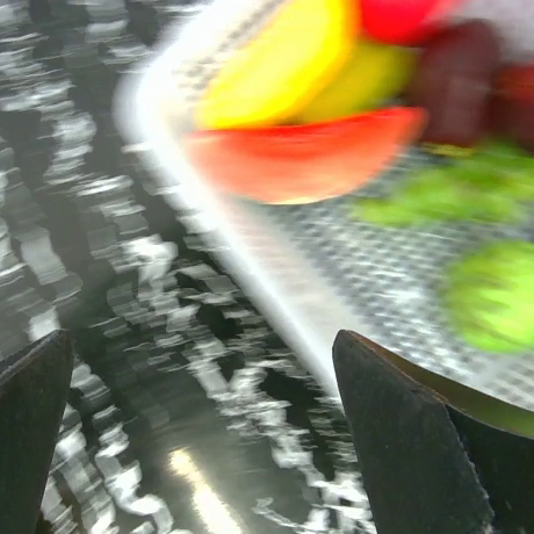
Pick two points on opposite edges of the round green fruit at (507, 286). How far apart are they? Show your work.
Physical span ≈ 7.0 cm
Opposite edges: (507, 239), (507, 353)
Apparent span = 353 − 239 = 114 px
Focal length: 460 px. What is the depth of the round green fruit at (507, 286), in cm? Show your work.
Distance from the camera = focal length × physical span / apparent span = 460 × 7.0 / 114 = 28.2 cm
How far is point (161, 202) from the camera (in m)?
0.407
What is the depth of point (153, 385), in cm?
39.5
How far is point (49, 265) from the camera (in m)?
0.428
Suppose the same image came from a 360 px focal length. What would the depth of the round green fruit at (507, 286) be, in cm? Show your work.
Distance from the camera = focal length × physical span / apparent span = 360 × 7.0 / 114 = 22.1 cm
